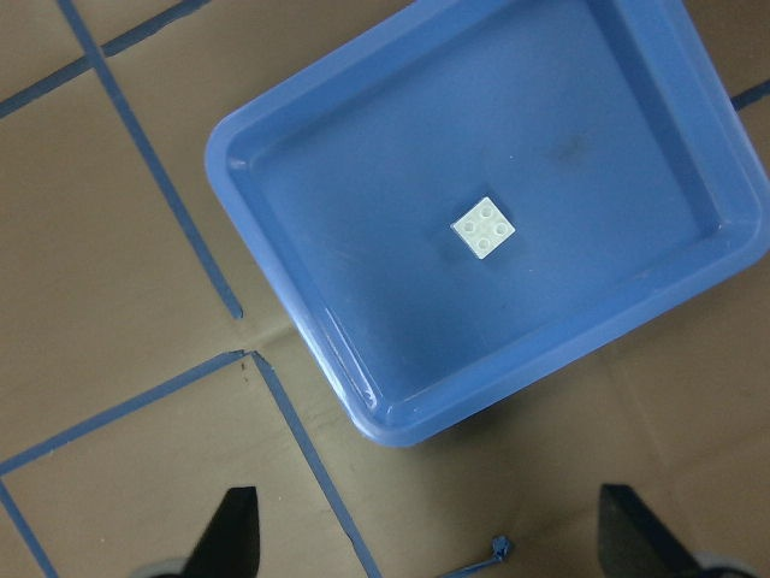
What would you say the width of the loose white block is?
Options: 0.03 metres | 0.06 metres | 0.11 metres
-> 0.03 metres
Please tell me the depth of the loose white block as seen from the camera.
Options: 0.40 metres | 0.21 metres | 0.74 metres | 1.39 metres
-> 0.40 metres
